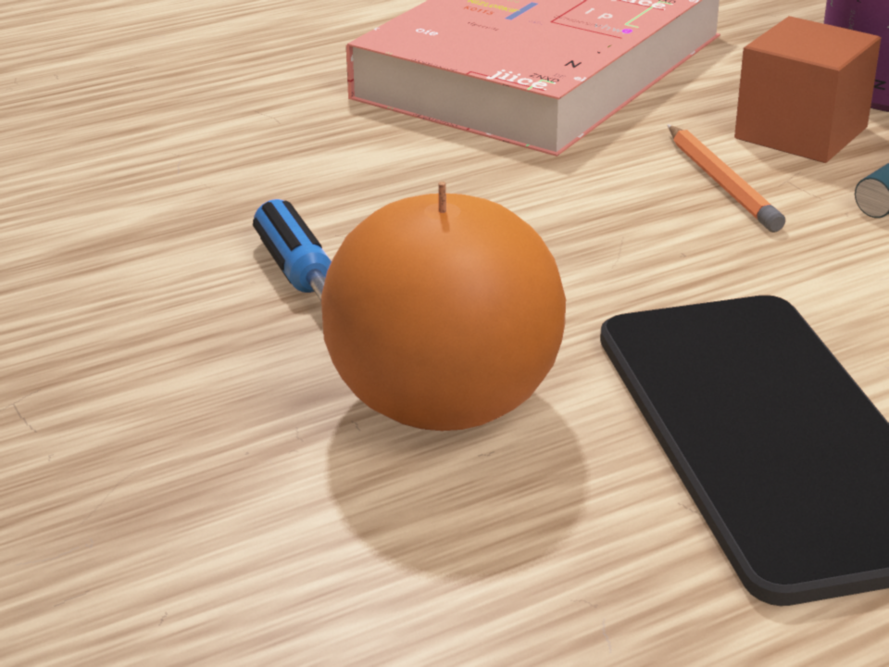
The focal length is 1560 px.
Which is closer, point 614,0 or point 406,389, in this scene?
point 406,389

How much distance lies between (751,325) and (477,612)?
177 mm

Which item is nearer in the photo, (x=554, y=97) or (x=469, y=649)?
(x=469, y=649)

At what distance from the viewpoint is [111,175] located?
70.0 cm

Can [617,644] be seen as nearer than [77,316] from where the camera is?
Yes

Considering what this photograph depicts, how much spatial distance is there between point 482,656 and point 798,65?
354 mm

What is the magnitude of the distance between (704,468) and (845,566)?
0.06 meters

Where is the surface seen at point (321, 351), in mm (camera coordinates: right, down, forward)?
(-45, 7, 577)

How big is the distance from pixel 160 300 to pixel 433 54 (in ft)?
0.68

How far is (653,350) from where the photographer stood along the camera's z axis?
56.1 centimetres

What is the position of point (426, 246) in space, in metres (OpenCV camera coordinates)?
(-0.006, -0.027, 0.494)

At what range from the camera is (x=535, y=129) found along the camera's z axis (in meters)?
0.71

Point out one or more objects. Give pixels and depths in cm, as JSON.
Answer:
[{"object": "phone", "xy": [765, 442], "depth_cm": 51.4}, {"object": "cube", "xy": [807, 88], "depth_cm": 69.1}]

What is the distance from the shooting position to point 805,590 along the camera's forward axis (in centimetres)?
45.6

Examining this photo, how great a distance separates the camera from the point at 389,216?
0.51 meters

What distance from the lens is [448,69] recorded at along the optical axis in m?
0.72

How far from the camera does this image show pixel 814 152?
0.70 m

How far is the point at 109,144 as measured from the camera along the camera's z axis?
727 mm
